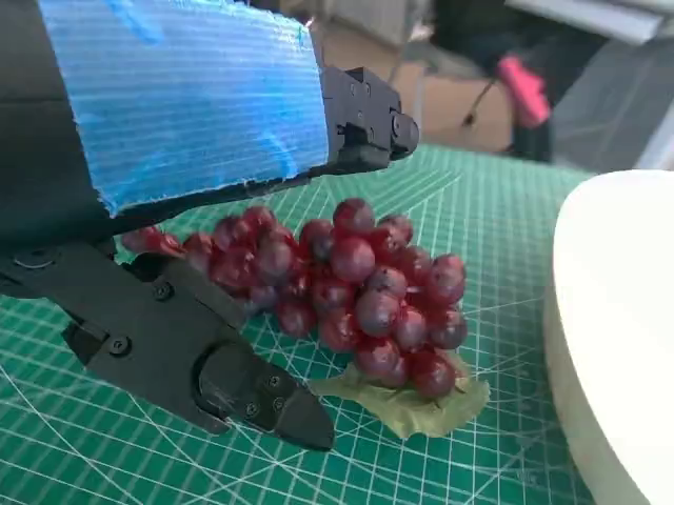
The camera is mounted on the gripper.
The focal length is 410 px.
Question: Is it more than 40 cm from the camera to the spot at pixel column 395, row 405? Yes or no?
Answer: No

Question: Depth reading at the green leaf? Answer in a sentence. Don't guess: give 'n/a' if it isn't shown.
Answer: The z-distance from the camera to the green leaf is 17.5 cm.

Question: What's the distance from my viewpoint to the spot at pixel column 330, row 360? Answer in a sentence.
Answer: In camera coordinates, the spot at pixel column 330, row 360 has a depth of 19.1 cm.

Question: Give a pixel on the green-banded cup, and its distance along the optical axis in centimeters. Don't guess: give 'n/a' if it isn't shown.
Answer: n/a

